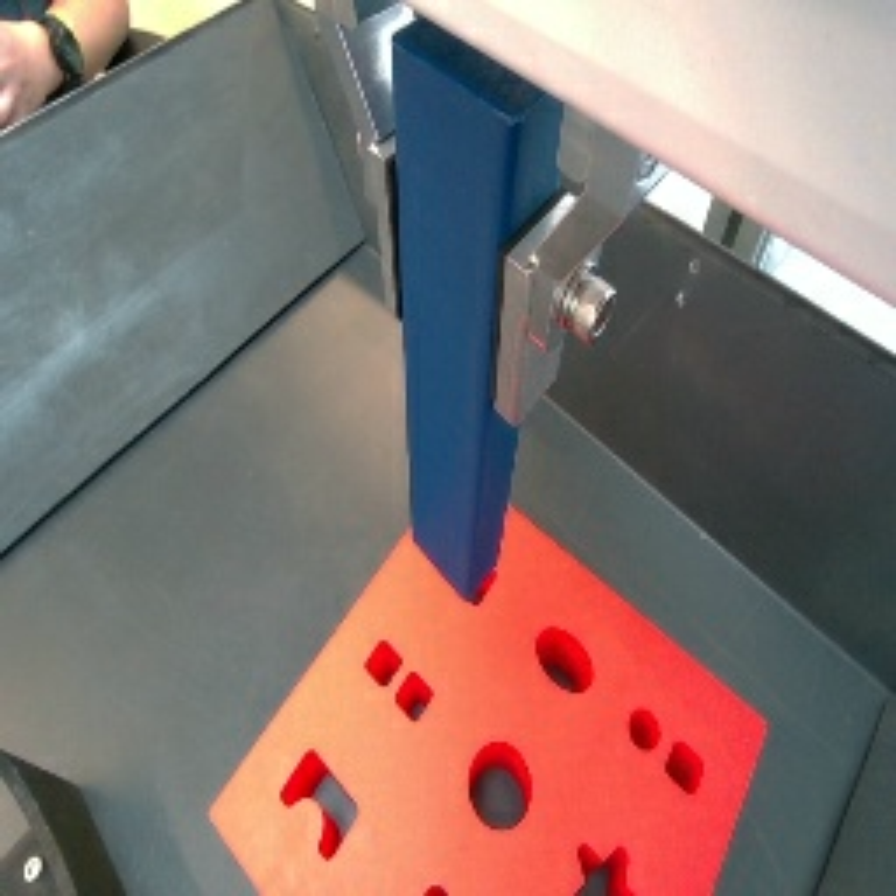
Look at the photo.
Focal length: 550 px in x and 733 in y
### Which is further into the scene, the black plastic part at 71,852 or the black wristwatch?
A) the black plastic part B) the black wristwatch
B

